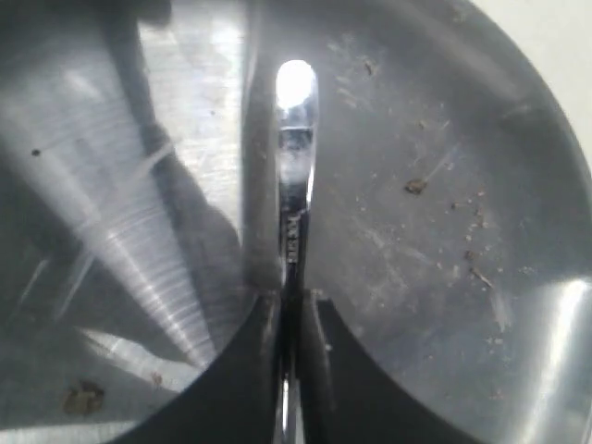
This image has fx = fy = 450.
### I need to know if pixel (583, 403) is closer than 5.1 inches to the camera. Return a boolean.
False

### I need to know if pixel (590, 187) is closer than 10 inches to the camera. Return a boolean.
True

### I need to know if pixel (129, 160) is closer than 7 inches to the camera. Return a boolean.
True

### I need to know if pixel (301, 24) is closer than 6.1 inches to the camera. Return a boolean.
True

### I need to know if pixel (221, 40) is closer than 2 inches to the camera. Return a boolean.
False

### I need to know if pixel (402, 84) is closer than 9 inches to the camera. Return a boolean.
True

